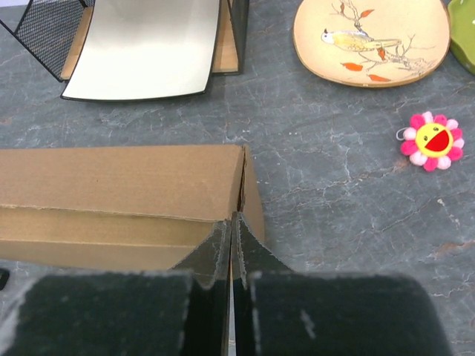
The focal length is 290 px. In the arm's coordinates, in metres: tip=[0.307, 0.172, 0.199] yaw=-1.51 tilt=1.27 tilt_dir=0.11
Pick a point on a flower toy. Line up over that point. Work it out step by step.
Flower toy: pixel (434, 142)
Spot straight below the gripper: (232, 219)
Offset right in the picture ≈ 0.199 m
Offset up in the picture ≈ 0.120 m
Picture right, in the arm's axes = (cos(yaw), sin(yaw)) = (cos(-1.51), sin(-1.51)) = (0.061, -0.998)
Picture up, in the arm's axes = (-sin(yaw), cos(yaw)) = (0.998, 0.061)
Move = offset right * picture right + offset up * picture up = 0.199 * (0.061, -0.998) + 0.120 * (0.998, 0.061) = (0.132, -0.191) m
Target = tip + move = (0.307, 0.172) + (0.132, -0.191) = (0.439, -0.019) m
Distance to move = sqrt(0.132^2 + (-0.191)^2) = 0.232 m
Lined up before moving (within 0.02 m)? 0.232 >= 0.02, so no
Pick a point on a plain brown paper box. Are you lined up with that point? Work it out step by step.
Plain brown paper box: pixel (105, 208)
Spot straight below the gripper: (232, 219)
Offset right in the picture ≈ -0.063 m
Offset up in the picture ≈ 0.005 m
Picture right, in the arm's axes = (cos(yaw), sin(yaw)) = (cos(-1.51), sin(-1.51)) = (0.061, -0.998)
Picture up, in the arm's axes = (-sin(yaw), cos(yaw)) = (0.998, 0.061)
Move = offset right * picture right + offset up * picture up = -0.063 * (0.061, -0.998) + 0.005 * (0.998, 0.061) = (0.001, 0.063) m
Target = tip + move = (0.307, 0.172) + (0.001, 0.063) = (0.308, 0.235) m
Distance to move = sqrt(0.001^2 + 0.063^2) = 0.063 m
Lined up (within 0.02 m)? 0.063 >= 0.02, so no
